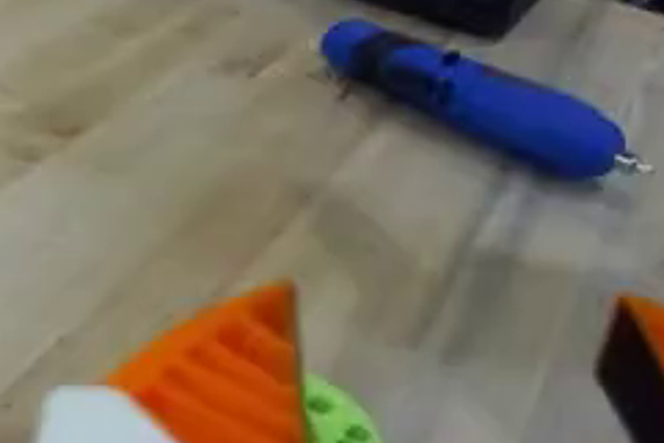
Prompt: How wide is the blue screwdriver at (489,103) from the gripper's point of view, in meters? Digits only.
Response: 0.043

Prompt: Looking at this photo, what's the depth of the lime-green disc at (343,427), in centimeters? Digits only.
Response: 37.5

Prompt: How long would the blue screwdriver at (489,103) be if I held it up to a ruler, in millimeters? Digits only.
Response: 224

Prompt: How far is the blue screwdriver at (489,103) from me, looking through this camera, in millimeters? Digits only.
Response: 602

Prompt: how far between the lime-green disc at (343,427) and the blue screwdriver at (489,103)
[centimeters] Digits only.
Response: 30.1

